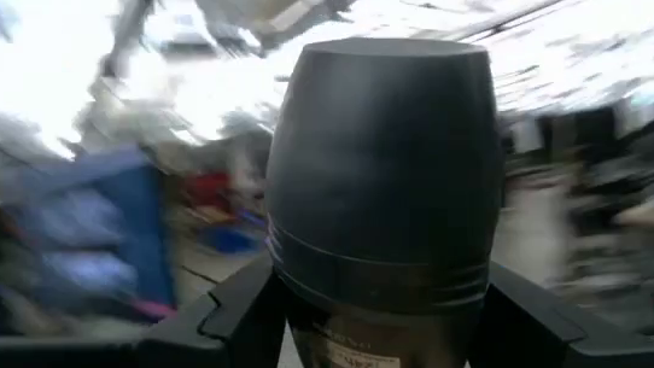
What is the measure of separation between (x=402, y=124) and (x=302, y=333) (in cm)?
5.0

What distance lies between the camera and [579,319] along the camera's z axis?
6.4 cm

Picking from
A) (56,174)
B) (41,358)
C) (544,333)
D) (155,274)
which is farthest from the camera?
(56,174)

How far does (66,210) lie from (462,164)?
118.8 centimetres

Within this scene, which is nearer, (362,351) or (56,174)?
(362,351)

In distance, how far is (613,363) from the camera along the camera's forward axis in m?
0.048

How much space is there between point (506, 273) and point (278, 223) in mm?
50

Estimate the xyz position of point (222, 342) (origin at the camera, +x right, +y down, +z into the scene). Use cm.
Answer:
(-1.6, 2.4, 5.9)

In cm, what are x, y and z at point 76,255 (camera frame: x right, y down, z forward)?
(-65.7, 18.7, 103.2)

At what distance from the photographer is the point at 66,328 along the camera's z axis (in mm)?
1131

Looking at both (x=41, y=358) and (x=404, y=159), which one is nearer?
(x=41, y=358)

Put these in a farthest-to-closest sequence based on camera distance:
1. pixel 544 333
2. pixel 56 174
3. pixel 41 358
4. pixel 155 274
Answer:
pixel 56 174, pixel 155 274, pixel 544 333, pixel 41 358

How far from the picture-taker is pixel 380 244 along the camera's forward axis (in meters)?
0.069

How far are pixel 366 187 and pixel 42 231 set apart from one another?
133.3 centimetres

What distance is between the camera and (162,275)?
2.808 feet

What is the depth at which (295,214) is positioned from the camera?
2.99 inches

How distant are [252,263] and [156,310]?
2.999 feet

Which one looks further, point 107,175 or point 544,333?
point 107,175

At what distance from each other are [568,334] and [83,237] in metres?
1.152

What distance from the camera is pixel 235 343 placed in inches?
2.44

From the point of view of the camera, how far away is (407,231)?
0.225 feet

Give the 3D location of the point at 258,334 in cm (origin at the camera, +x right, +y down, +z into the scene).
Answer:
(-1.3, 2.9, 7.5)

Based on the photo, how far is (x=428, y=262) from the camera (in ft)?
0.229
